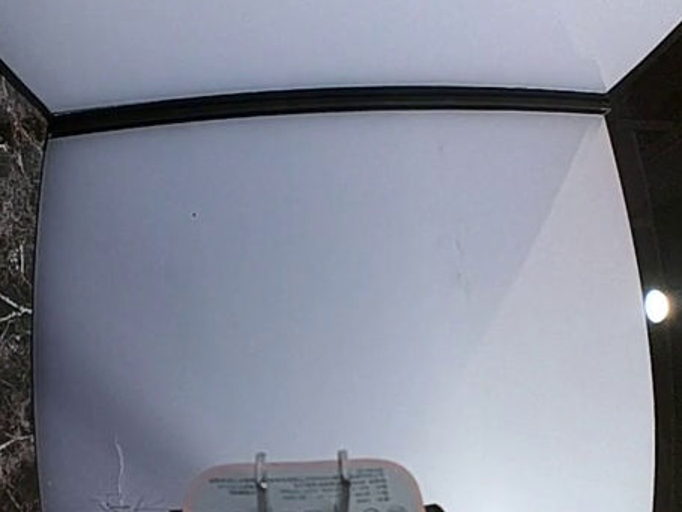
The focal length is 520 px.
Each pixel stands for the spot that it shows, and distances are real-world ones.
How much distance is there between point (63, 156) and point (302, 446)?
1.955 ft

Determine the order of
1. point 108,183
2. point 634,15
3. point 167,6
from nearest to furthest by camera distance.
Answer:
1. point 167,6
2. point 634,15
3. point 108,183

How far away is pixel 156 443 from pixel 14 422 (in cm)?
20.7

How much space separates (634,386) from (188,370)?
2.283 feet

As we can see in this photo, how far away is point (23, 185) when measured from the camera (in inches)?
24.17

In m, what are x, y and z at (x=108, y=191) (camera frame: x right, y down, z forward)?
(-0.362, -0.103, 0.748)

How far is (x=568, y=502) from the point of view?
68.1 cm

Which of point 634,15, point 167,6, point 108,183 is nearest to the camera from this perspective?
point 167,6

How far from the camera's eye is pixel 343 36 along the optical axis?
0.650 meters

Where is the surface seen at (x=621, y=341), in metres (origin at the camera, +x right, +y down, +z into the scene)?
(0.454, 0.135, 0.743)

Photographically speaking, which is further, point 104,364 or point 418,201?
point 418,201

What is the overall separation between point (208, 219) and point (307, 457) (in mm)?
373

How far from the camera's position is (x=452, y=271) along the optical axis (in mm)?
751

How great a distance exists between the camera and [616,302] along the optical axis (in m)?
0.757

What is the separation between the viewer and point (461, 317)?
736mm

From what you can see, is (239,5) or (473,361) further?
(473,361)

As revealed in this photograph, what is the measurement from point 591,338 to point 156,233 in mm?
688

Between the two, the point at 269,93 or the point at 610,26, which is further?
the point at 269,93

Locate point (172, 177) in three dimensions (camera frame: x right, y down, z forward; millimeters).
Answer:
(-259, -121, 759)

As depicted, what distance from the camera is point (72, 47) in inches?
22.81

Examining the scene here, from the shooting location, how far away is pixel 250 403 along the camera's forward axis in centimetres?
69.1

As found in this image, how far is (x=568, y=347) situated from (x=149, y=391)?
2.061 feet

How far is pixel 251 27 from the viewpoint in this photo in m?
0.611
